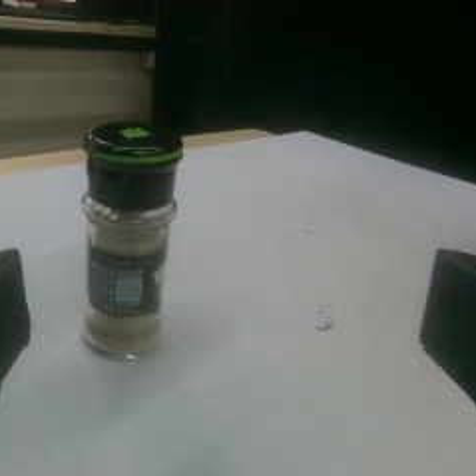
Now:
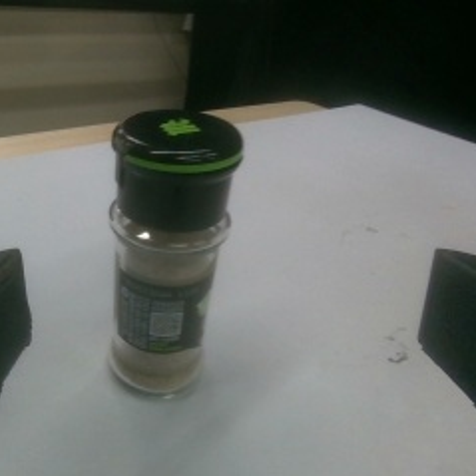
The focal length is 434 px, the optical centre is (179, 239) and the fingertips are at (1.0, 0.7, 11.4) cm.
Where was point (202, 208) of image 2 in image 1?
[154, 191]
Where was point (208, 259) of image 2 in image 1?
[161, 234]
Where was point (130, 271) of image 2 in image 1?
[99, 246]
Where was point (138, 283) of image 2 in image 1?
[105, 255]
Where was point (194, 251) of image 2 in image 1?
[149, 227]
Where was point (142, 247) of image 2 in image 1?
[108, 225]
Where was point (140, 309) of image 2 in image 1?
[107, 278]
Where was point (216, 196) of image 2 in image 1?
[164, 182]
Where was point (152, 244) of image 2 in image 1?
[116, 222]
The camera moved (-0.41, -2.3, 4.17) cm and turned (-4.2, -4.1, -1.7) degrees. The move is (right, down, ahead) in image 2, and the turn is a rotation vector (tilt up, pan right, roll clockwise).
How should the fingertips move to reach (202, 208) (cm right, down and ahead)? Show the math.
In image 1: (154, 191)
Lens distortion: small
Without the rotation = (154, 191) rotated by (4.2, 4.1, 1.7) degrees = (187, 158)
Parallax in y = 158 - 208 = -50 px
Pixels from centre = 158 - 239 = -81 px
Depth = (focal length * move down - pixels from centre * move ahead) / parallax = (434 * (-2.3) - (-81) * 4.17) / (-50) = (-998.2 - (-337.77)) / (-50) = -660.43 / (-50) = 13.2 cm
Right of the camera = (x - centre x) * depth / focal length = (202 - 179) * 13.2 / 434 = 0.7 cm
Down from the camera = (y - centre y) * depth / focal length = (208 - 239) * 13.2 / 434 = -0.9 cm
From the fingertips = (right, down, depth) - fingertips = (0.7, -0.9, 13.2) - (1.0, 0.7, 11.4) = (-0.3, -1.6, 1.8) cm
Between the fingers? no
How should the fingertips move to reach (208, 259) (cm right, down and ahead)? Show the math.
In image 1: (161, 234)
Lens distortion: small
Without the rotation = (161, 234) rotated by (4.2, 4.1, 1.7) degrees = (193, 202)
Parallax in y = 202 - 259 = -57 px
Pixels from centre = 202 - 239 = -37 px
Depth = (focal length * move down - pixels from centre * move ahead) / parallax = (434 * (-2.3) - (-37) * 4.17) / (-57) = (-998.2 - (-154.29)) / (-57) = -843.91 / (-57) = 14.8 cm
Right of the camera = (x - centre x) * depth / focal length = (208 - 179) * 14.8 / 434 = 1.0 cm
Down from the camera = (y - centre y) * depth / focal length = (259 - 239) * 14.8 / 434 = 0.7 cm
From the fingertips = (right, down, depth) - fingertips = (1.0, 0.7, 14.8) - (1.0, 0.7, 11.4) = (0.0, 0.0, 3.4) cm
Between the fingers? no
